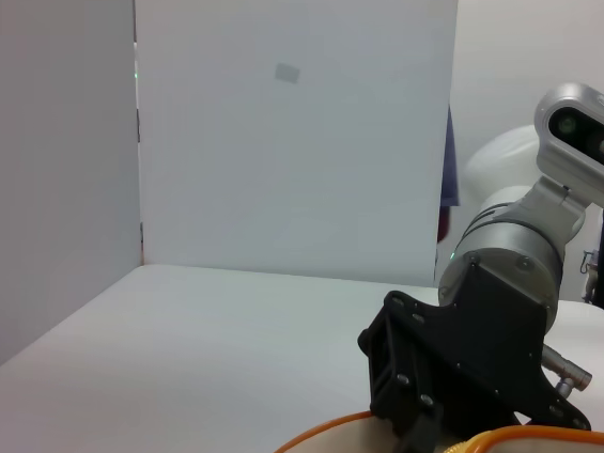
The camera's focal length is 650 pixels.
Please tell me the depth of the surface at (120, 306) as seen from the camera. about 0.769 metres
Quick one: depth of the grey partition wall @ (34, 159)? about 0.648 metres
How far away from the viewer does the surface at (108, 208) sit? about 0.818 metres
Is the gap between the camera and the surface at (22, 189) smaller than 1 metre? yep
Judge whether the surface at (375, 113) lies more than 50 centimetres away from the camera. yep
